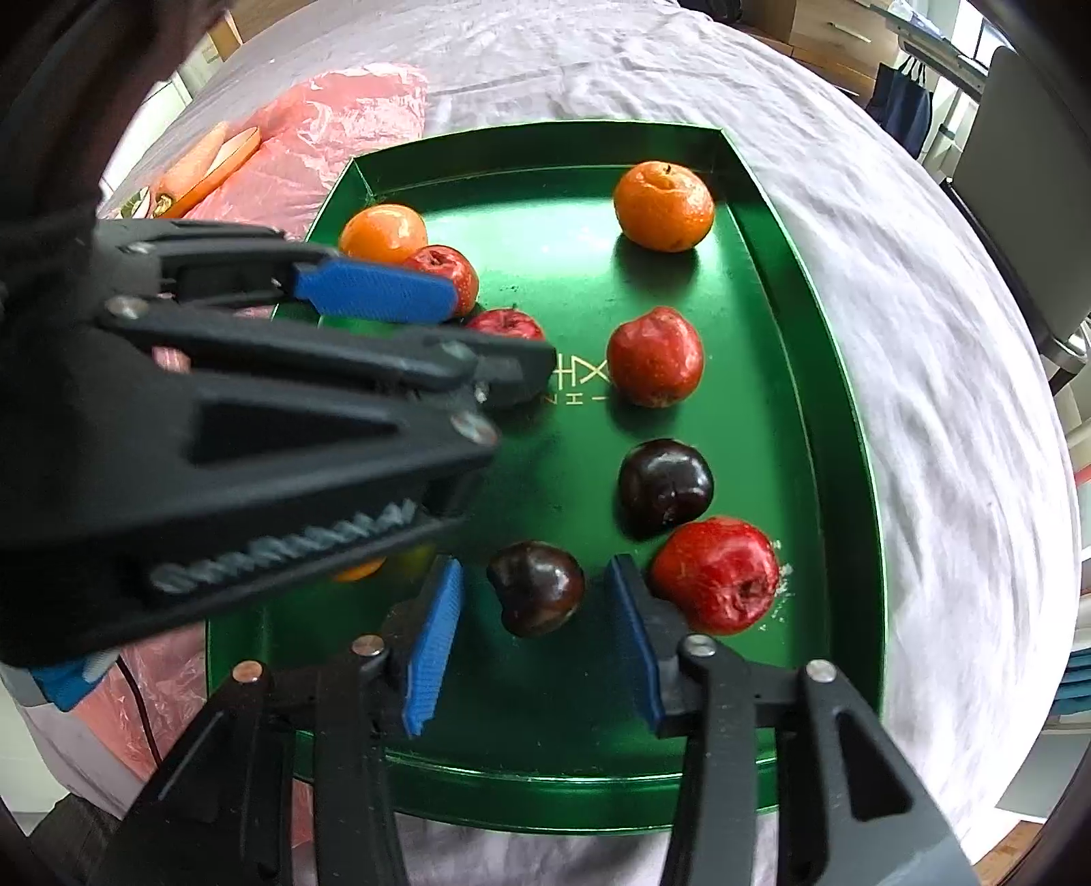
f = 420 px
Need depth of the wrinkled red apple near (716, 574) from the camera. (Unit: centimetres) 9.4 centimetres
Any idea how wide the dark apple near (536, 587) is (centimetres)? 2.4 centimetres
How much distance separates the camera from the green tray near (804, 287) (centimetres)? 12.5 centimetres
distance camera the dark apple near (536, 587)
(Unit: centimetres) 10.7 centimetres
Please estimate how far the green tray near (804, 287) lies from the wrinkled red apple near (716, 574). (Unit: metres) 0.114 metres
